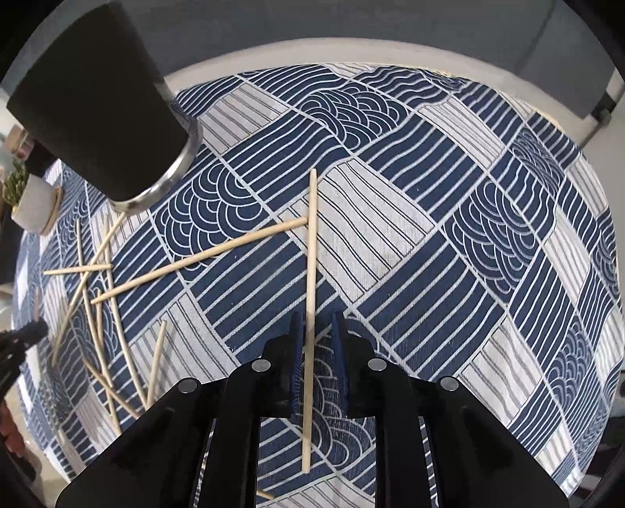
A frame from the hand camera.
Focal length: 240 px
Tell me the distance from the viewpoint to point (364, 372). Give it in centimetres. approx. 7.5 cm
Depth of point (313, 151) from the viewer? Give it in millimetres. approx. 159 mm
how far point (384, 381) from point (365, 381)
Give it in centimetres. approx. 0.7 cm
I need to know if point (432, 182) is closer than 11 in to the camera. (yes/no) yes
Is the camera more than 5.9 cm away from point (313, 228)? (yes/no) yes
